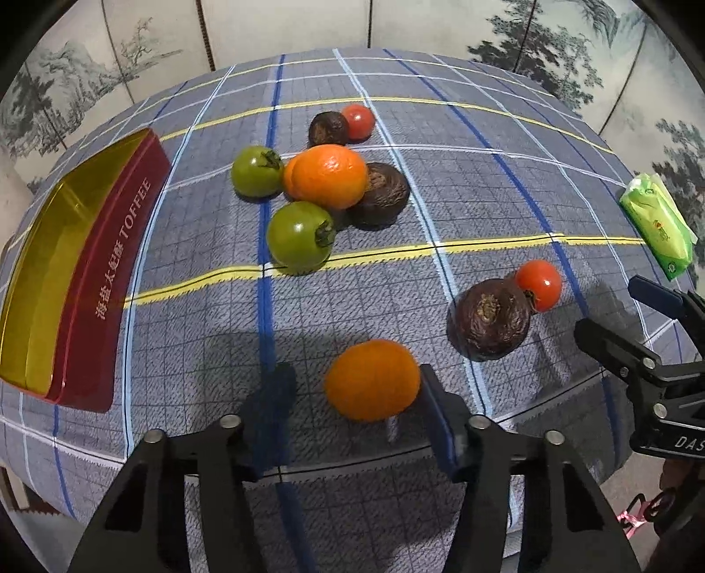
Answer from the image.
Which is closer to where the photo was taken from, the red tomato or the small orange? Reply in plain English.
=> In this photo, of the red tomato and the small orange, the one closer to the camera is the small orange.
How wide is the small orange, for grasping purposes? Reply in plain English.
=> A grasp on the small orange requires a jaw opening of about 3.8 centimeters.
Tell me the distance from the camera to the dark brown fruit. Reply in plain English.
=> The dark brown fruit appears at a camera distance of 11.6 centimeters.
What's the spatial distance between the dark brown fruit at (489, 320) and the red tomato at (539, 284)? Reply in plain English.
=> The vector from the dark brown fruit to the red tomato has a length of 4.3 centimeters.
